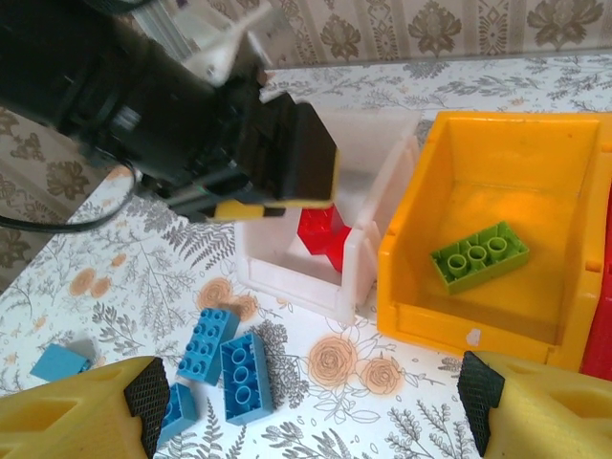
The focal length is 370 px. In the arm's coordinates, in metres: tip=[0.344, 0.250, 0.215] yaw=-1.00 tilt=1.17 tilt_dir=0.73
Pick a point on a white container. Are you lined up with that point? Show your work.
White container: pixel (306, 278)
Where the gripper would land if lowered straight down: below the picture
Gap right in the picture: about -0.060 m
Gap up in the picture: about 0.131 m
Picture right, in the arm's axes = (cos(yaw), sin(yaw)) = (cos(-1.00), sin(-1.00)) = (0.540, -0.841)
Picture up, in the arm's axes = (-sin(yaw), cos(yaw)) = (0.841, 0.540)
Move = gap right * picture right + gap up * picture up = -0.060 * (0.540, -0.841) + 0.131 * (0.841, 0.540) = (0.078, 0.121) m
Goal = tip + move = (0.344, 0.250) + (0.078, 0.121) = (0.422, 0.371) m
Length of the move = sqrt(0.078^2 + 0.121^2) = 0.144 m
Lined up (within 0.02 m)? 0.144 >= 0.02, so no
